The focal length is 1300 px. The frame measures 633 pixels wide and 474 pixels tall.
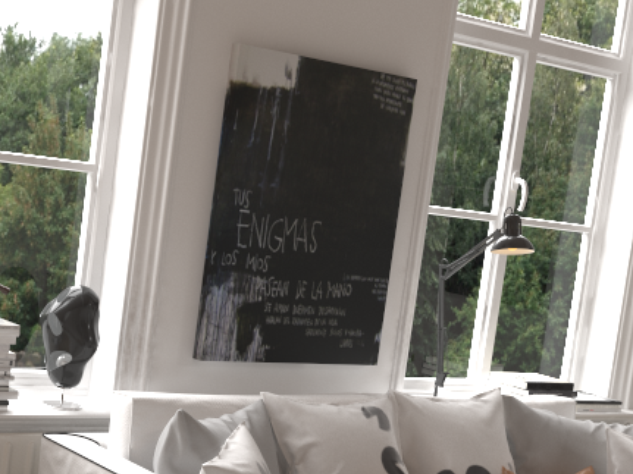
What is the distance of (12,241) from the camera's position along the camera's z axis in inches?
141

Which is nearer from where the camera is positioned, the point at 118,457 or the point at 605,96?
the point at 118,457

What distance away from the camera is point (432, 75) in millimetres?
4211

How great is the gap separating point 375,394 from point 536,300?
1.31 m

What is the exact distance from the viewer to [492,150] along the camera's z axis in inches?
186

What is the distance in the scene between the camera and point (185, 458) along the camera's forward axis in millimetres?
3008

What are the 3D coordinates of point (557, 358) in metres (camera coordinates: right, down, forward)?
(0.93, 0.47, 5.06)

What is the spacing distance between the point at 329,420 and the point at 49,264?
92 cm

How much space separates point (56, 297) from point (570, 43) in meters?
2.30

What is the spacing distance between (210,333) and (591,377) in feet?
6.30

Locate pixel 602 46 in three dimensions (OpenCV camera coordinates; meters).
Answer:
(1.07, -0.71, 5.01)

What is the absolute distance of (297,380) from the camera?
4.01m

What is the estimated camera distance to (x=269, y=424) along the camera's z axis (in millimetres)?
3394

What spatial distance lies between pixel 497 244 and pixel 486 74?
75 centimetres

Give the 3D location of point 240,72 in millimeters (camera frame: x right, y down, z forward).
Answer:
(-217, -462, 3701)

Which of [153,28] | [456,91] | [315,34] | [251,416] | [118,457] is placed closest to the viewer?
[118,457]

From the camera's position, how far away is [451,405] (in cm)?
382

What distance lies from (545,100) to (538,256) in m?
0.57

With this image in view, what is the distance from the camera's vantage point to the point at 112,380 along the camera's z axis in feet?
12.0

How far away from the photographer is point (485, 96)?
4.66 m

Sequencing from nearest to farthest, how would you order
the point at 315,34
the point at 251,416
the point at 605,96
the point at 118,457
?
the point at 118,457 → the point at 251,416 → the point at 315,34 → the point at 605,96

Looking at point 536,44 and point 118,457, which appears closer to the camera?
point 118,457
